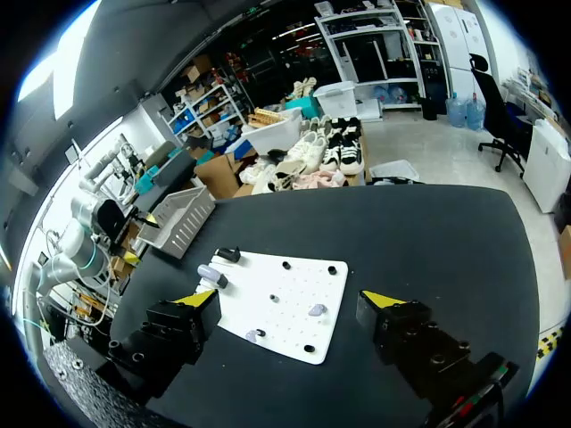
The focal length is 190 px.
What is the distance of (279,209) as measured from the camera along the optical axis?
0.441 m

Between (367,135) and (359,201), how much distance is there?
7.035 ft

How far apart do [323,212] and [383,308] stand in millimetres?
314

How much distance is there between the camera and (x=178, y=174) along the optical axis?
130.9 cm

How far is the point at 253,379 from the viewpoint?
20.7cm

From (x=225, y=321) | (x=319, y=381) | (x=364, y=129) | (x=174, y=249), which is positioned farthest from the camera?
(x=364, y=129)

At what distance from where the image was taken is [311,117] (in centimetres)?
126.4

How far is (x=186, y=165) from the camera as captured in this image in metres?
1.359

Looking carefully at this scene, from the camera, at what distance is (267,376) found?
8.10 inches

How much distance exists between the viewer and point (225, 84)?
8.529 ft

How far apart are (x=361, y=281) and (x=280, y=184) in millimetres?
677

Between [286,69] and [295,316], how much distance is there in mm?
3828

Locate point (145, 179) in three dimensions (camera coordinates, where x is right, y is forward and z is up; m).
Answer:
(-1.614, 1.626, 0.498)

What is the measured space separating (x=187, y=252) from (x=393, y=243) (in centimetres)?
51.3

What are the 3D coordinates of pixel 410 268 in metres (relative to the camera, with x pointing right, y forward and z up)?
(0.179, 0.230, -0.066)

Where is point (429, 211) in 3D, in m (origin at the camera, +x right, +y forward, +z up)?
(0.253, 0.271, 0.022)

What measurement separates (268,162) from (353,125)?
578 mm

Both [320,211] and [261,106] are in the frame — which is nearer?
[320,211]

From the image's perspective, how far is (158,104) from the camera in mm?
3464

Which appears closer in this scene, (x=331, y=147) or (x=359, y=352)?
(x=359, y=352)

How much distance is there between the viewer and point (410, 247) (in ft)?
0.824

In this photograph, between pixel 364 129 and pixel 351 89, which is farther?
pixel 364 129

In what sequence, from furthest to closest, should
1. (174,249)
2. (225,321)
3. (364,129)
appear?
(364,129), (174,249), (225,321)
